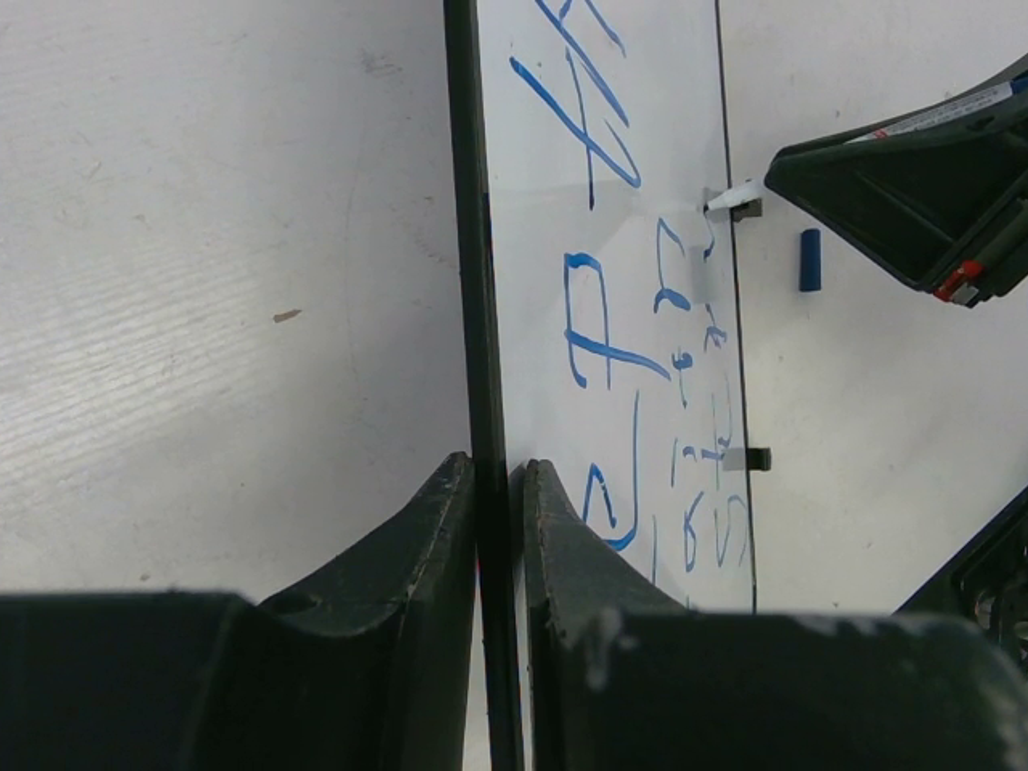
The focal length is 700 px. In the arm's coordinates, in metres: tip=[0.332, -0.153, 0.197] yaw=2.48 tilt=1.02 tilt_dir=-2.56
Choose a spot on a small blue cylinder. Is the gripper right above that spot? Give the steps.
Small blue cylinder: pixel (810, 257)
Spot straight below the gripper: (325, 450)
Offset right in the picture ≈ 0.304 m
Offset up in the picture ≈ 0.123 m
Picture right, in the arm's axes = (cos(yaw), sin(yaw)) = (cos(2.48), sin(2.48)) = (-0.789, 0.614)
Picture up, in the arm's axes = (-sin(yaw), cos(yaw)) = (-0.614, -0.789)
Move = offset right · picture right + offset up · picture up = 0.304 · (-0.789, 0.614) + 0.123 · (-0.614, -0.789) = (-0.315, 0.090) m
Target = tip + move = (0.332, -0.153) + (-0.315, 0.090) = (0.017, -0.063) m
Distance to move = √((-0.315)² + 0.090²) = 0.328 m
Lined up (within 0.02 m)? 0.328 ≥ 0.02, so no
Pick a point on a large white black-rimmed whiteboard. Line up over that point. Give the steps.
Large white black-rimmed whiteboard: pixel (601, 68)
Spot straight below the gripper: (325, 450)
Offset right in the picture ≈ 0.047 m
Offset up in the picture ≈ 0.116 m
Picture right, in the arm's axes = (cos(yaw), sin(yaw)) = (cos(2.48), sin(2.48)) = (-0.789, 0.614)
Picture up, in the arm's axes = (-sin(yaw), cos(yaw)) = (-0.614, -0.789)
Move = offset right · picture right + offset up · picture up = 0.047 · (-0.789, 0.614) + 0.116 · (-0.614, -0.789) = (-0.108, -0.063) m
Target = tip + move = (0.332, -0.153) + (-0.108, -0.063) = (0.224, -0.216) m
Distance to move = √((-0.108)² + (-0.063)²) = 0.125 m
Lined up already (within 0.02 m)? 0.125 ≥ 0.02, so no
